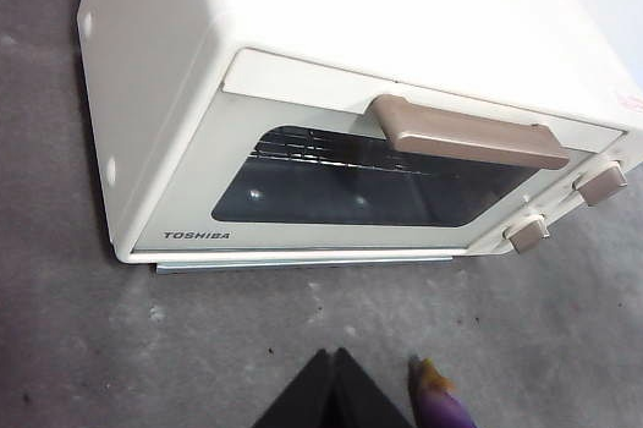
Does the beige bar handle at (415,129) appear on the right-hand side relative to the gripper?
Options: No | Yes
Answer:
Yes
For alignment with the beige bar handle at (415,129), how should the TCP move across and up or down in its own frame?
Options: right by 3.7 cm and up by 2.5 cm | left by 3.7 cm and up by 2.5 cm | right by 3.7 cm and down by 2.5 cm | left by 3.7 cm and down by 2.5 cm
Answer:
right by 3.7 cm and up by 2.5 cm
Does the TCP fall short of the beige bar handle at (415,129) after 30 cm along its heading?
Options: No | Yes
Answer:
No
